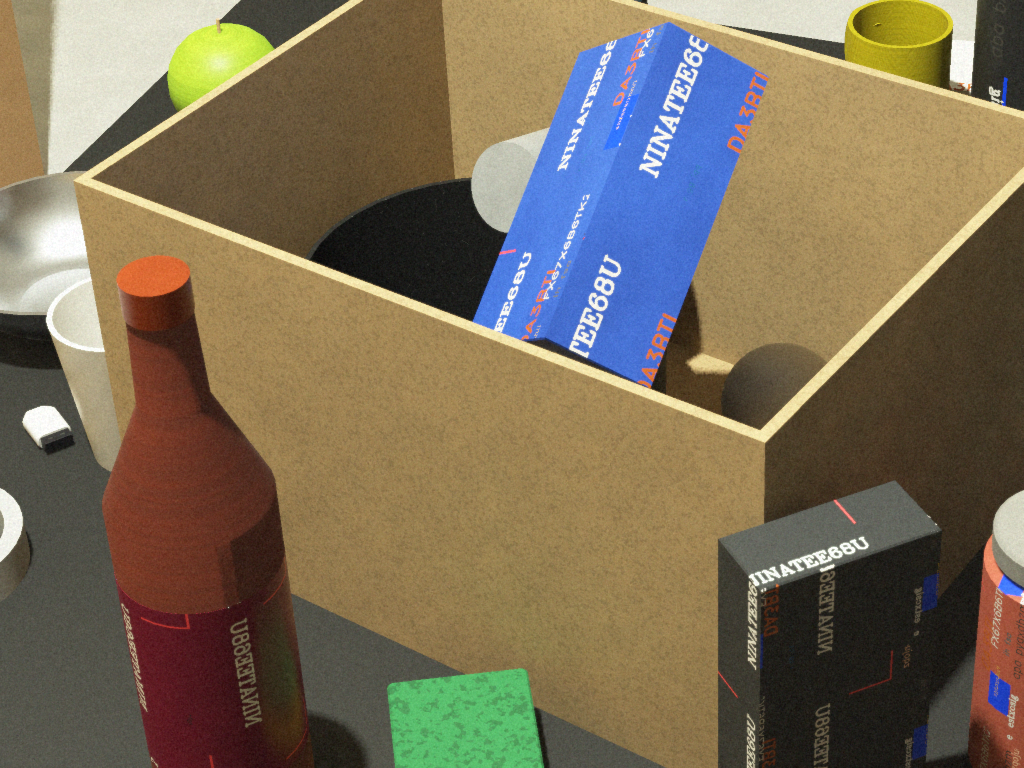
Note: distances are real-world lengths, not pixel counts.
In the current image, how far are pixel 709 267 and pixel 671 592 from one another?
34.0 centimetres

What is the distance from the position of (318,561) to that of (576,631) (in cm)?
16.6

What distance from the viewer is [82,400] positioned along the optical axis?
1359mm

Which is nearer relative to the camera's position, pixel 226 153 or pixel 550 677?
pixel 550 677

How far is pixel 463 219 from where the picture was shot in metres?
1.414

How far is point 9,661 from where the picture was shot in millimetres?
1268

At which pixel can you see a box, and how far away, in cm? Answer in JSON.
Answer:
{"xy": [623, 200], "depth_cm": 114.9}

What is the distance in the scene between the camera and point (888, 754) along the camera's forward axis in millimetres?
1106

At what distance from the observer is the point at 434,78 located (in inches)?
56.94

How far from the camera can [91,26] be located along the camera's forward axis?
314.4cm

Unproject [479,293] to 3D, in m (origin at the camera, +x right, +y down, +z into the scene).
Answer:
(-0.019, -0.053, 1.444)

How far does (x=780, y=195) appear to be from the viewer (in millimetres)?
1349

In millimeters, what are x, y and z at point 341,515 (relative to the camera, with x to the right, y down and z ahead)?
(-86, 66, 1236)

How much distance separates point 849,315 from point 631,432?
1.071ft

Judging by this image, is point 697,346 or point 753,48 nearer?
point 753,48

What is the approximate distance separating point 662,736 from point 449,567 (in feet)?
0.436

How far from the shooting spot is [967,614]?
1.260 meters

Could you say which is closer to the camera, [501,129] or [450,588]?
[450,588]
